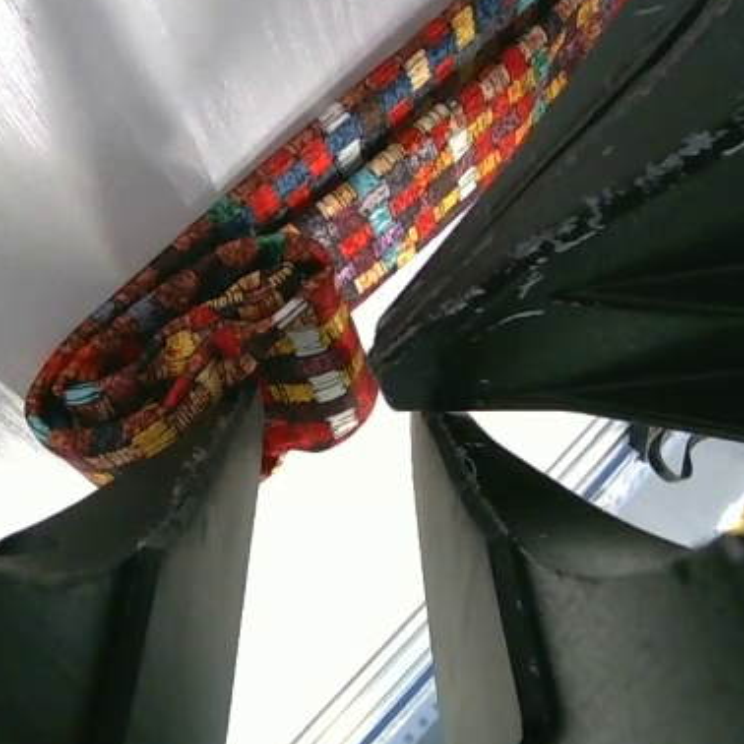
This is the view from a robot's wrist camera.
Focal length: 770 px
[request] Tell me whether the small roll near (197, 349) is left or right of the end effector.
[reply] Left
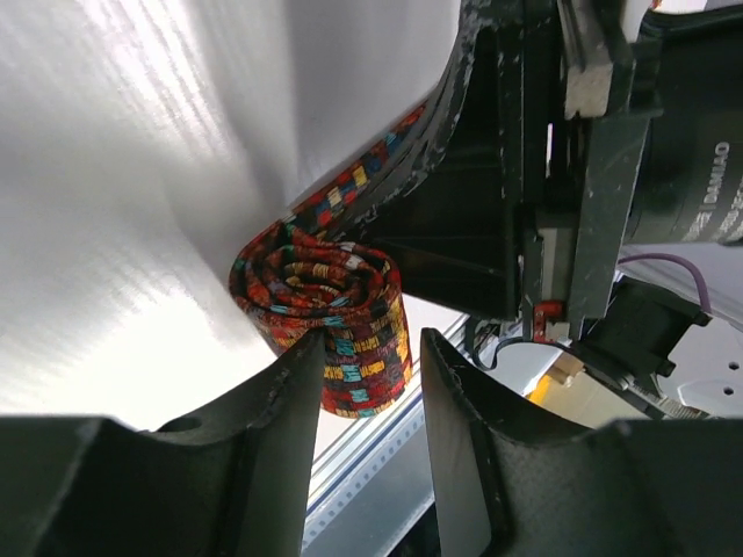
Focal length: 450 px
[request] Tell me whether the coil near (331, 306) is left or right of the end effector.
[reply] Left
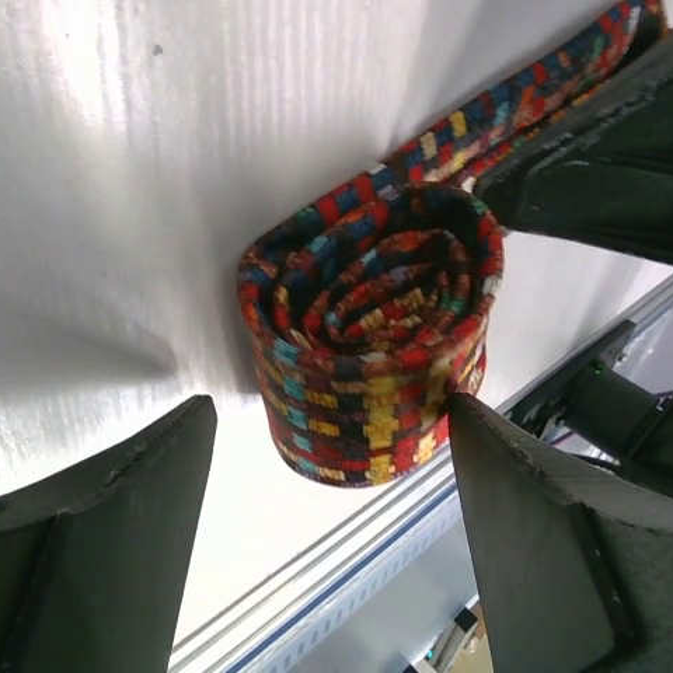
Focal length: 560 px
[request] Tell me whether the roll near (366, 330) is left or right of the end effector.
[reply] Right
